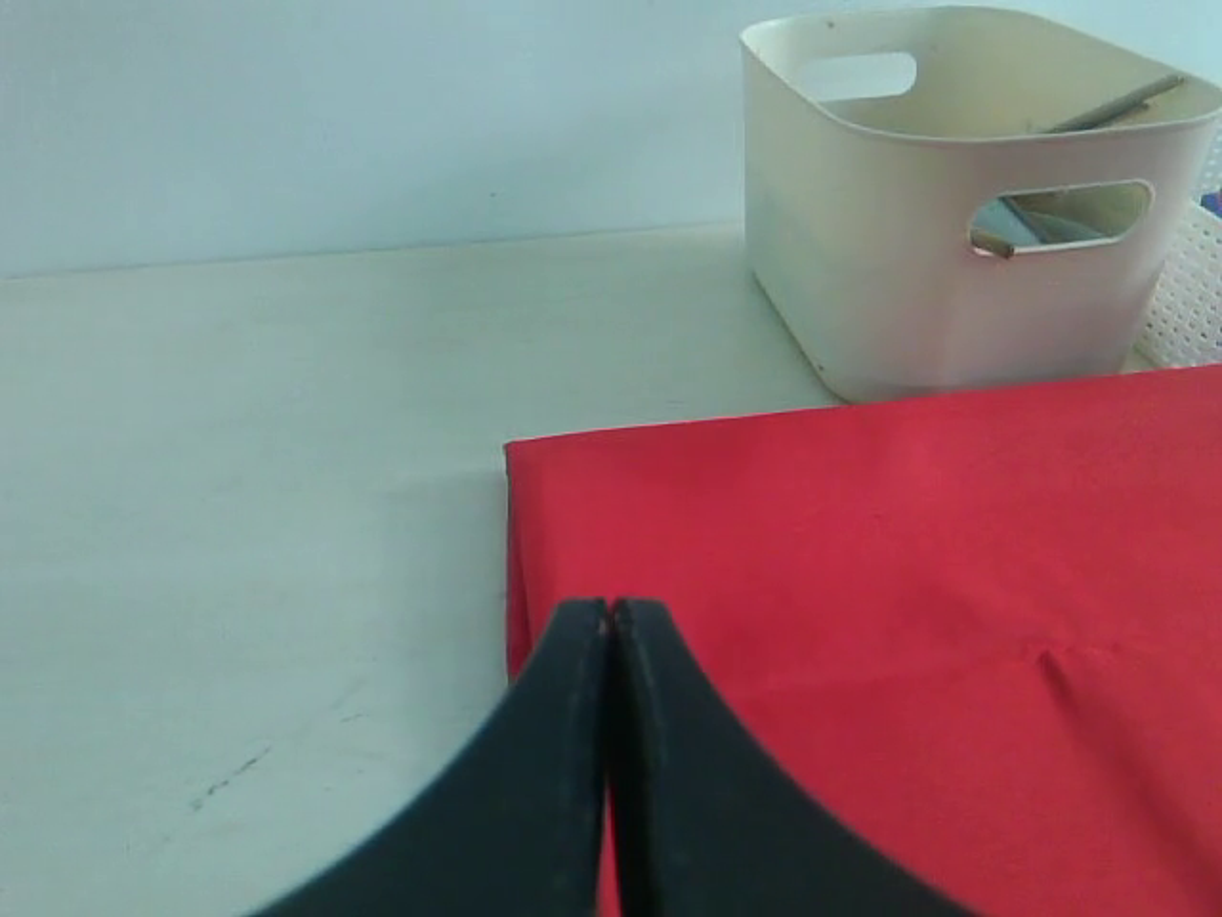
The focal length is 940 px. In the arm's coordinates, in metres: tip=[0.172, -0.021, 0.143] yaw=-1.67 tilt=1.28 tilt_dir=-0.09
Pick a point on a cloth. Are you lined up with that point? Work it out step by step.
Cloth: pixel (917, 575)
Where the gripper would land, going straight down: below the picture
Error right in the picture ≈ 0.109 m
Error up in the picture ≈ 0.176 m
Picture right, in the arm's axes = (cos(yaw), sin(yaw)) = (cos(-1.67), sin(-1.67)) = (-0.099, -0.995)
Picture up, in the arm's axes = (-sin(yaw), cos(yaw)) = (0.995, -0.099)
Move = error right × picture right + error up × picture up = 0.109 × (-0.099, -0.995) + 0.176 × (0.995, -0.099) = (0.164, -0.126) m
Goal = tip + move = (0.172, -0.021) + (0.164, -0.126) = (0.336, -0.147) m
Distance to move = √(0.164² + (-0.126)²) = 0.207 m
Lined up (within 0.02 m)? 0.207 ≥ 0.02, so no
